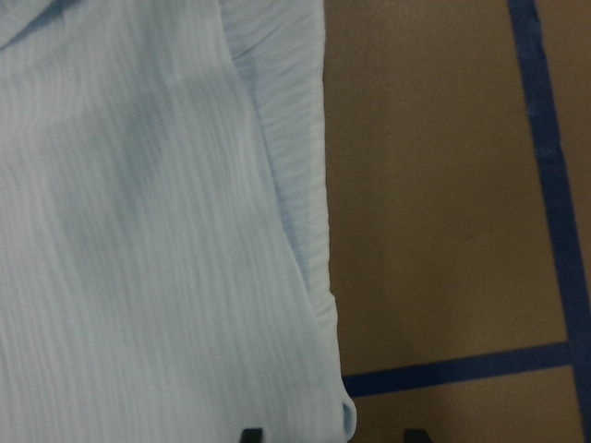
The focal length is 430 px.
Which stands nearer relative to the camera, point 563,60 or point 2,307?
point 563,60

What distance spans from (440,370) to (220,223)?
10.6 cm

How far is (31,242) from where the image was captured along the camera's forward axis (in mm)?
182

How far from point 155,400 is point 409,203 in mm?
131

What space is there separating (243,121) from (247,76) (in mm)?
17

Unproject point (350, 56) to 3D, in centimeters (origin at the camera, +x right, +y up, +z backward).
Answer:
(2.1, 6.4, -16.6)

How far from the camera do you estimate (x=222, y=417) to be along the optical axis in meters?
0.172

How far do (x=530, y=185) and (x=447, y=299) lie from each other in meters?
0.054

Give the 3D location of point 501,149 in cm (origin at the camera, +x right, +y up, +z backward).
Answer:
(7.8, 2.7, -16.2)

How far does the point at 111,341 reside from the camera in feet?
0.586

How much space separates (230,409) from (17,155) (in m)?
0.140

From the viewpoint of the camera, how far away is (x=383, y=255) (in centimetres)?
17.0

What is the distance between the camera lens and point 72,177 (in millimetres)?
177

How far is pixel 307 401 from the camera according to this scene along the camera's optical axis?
165 mm

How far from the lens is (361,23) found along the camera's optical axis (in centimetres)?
16.5

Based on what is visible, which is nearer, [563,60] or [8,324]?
[563,60]

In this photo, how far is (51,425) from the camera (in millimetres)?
183

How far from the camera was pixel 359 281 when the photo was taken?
0.565ft

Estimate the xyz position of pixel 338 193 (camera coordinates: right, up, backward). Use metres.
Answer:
(0.017, 0.011, -0.171)

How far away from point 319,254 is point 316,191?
23mm
